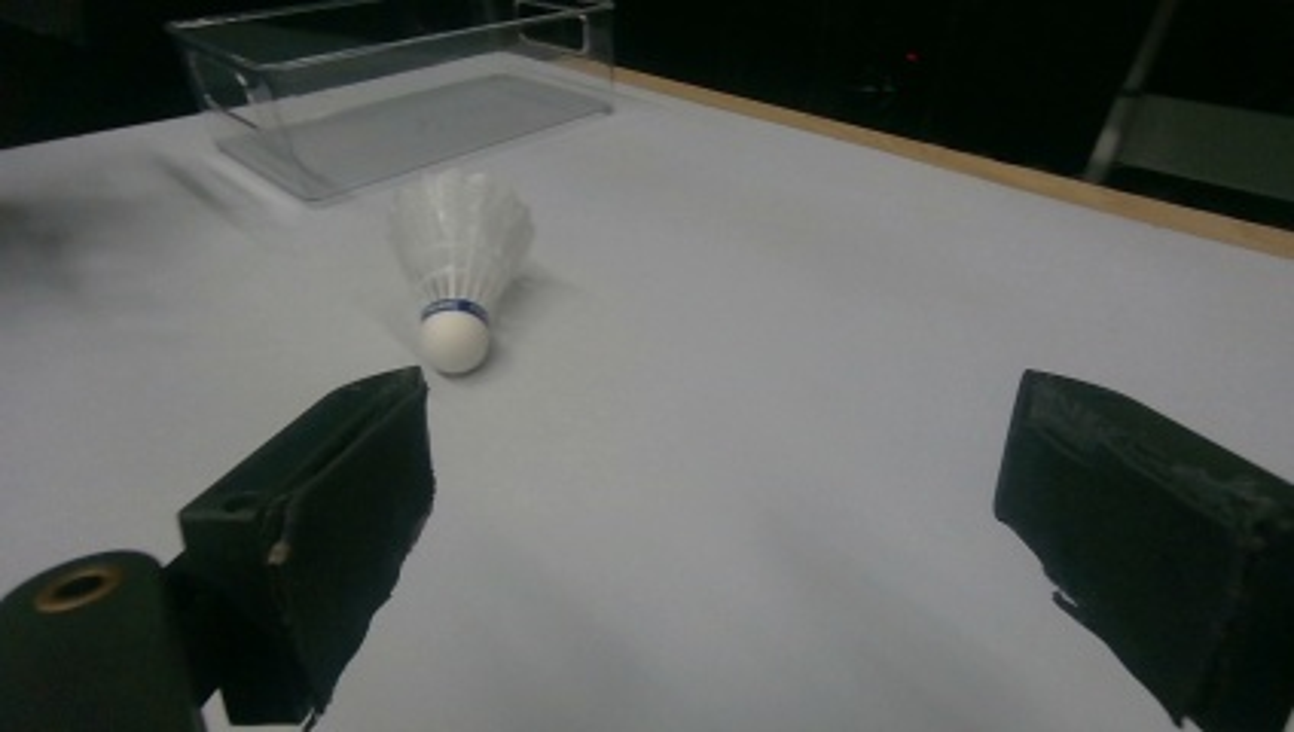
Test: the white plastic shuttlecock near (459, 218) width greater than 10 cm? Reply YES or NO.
NO.
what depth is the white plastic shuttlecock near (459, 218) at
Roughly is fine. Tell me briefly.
27 cm or so.
